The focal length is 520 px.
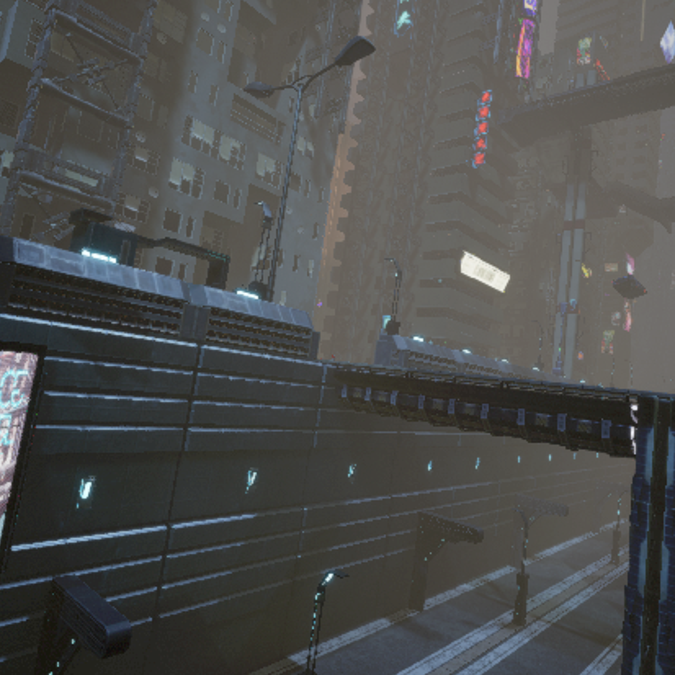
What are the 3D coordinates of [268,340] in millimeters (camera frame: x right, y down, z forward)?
(-2604, 82, 20828)

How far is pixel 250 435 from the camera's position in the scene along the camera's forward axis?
20017 mm

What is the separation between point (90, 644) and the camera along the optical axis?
13.4 meters

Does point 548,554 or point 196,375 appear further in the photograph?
point 548,554

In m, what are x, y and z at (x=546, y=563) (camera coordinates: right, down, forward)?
(15.51, 16.51, 38.00)

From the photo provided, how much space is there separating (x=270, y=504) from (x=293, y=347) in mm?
6276

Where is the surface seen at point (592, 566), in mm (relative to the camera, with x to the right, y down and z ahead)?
(19187, 17039, 38399)

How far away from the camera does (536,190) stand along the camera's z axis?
68208 mm

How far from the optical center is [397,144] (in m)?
58.5

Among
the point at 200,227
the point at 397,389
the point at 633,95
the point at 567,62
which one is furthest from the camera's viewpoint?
the point at 567,62

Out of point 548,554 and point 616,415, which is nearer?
point 616,415

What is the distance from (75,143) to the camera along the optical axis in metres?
27.3

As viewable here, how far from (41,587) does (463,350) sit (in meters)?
26.4

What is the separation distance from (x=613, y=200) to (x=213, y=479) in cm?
6595

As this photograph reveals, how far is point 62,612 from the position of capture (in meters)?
14.7

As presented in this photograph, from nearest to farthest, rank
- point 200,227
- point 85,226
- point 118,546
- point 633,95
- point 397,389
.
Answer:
point 118,546
point 85,226
point 397,389
point 200,227
point 633,95

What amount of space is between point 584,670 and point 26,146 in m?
34.4

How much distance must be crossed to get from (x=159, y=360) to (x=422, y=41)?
5500 centimetres

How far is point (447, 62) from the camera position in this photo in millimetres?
55316

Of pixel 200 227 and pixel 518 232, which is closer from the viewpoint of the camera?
pixel 200 227

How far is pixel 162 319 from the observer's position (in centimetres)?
1767

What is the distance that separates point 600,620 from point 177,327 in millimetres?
27810

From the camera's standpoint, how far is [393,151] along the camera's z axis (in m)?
59.4
